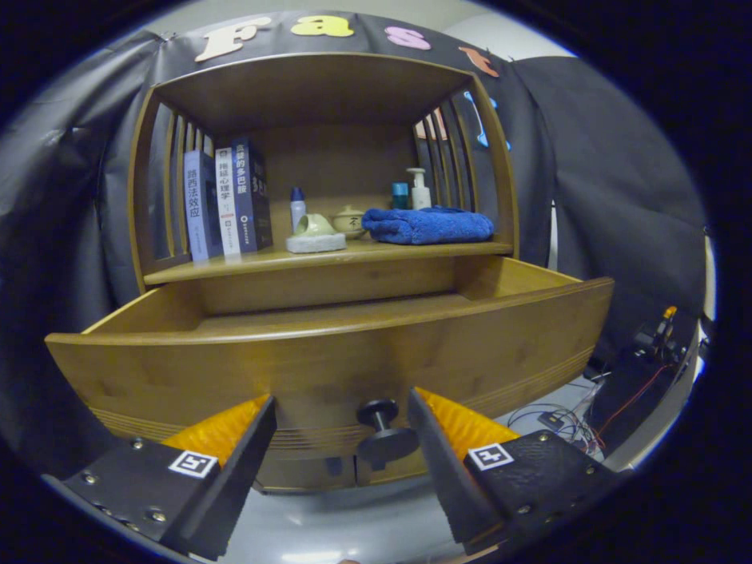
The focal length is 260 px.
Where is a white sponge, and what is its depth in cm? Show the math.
Position in the image: (304, 244)
Endpoints: (286, 245), (345, 242)
Span in pixels = √((345 - 286)² + (245 - 242)²) = 59 px
Physical span ≈ 8.2 cm
Depth = focal length × physical span / span in pixels = 260 × 8.2 / 59 = 36.1 cm
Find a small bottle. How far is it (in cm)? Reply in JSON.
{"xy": [296, 190], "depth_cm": 51.1}
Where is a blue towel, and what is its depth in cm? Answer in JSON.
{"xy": [435, 224], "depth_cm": 33.0}
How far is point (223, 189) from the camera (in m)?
0.431
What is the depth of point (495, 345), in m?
0.150
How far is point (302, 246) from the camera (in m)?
0.340
